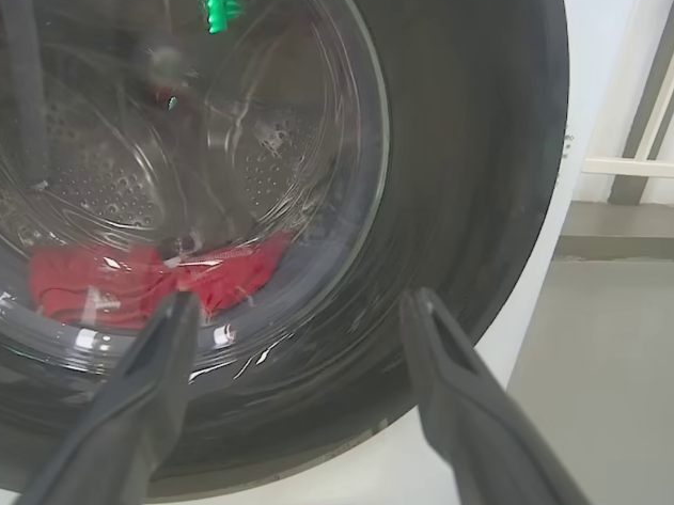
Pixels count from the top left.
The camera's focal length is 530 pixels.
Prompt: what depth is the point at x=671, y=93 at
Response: The camera is 127.6 centimeters from the point at x=671, y=93.

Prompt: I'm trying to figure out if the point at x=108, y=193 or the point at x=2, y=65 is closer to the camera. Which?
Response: Looks like the point at x=2, y=65.

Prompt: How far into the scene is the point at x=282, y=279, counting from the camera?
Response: 39.5 centimeters or so.

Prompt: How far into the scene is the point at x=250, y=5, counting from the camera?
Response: It's about 28.6 centimeters away.

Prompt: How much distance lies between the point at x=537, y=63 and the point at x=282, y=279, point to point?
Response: Looks like 22.6 centimeters.

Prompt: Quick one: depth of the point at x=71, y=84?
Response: Close to 32.0 centimeters.

